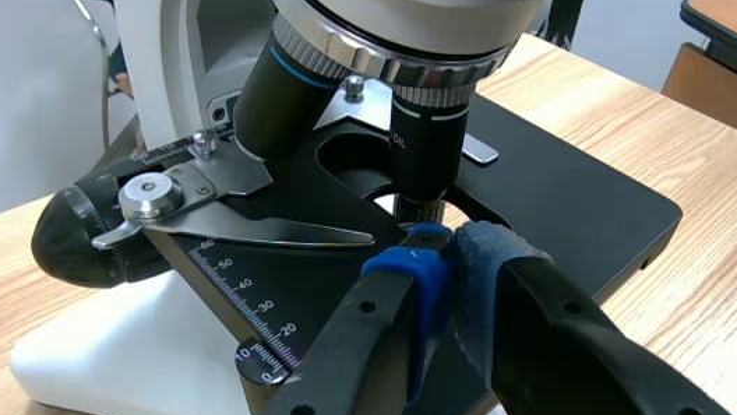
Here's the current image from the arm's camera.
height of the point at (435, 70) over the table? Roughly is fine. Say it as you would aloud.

Twenty-four centimetres

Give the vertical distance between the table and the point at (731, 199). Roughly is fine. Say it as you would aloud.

Zero centimetres

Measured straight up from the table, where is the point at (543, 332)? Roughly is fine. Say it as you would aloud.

Twenty-two centimetres

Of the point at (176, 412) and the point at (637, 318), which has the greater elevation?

The point at (176, 412)

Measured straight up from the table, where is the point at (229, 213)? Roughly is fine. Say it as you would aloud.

Nineteen centimetres

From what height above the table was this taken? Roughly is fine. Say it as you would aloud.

Thirty centimetres

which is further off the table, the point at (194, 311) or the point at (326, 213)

The point at (326, 213)

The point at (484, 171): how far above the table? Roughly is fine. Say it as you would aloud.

Eighteen centimetres

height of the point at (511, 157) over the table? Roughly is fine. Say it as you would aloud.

Eighteen centimetres

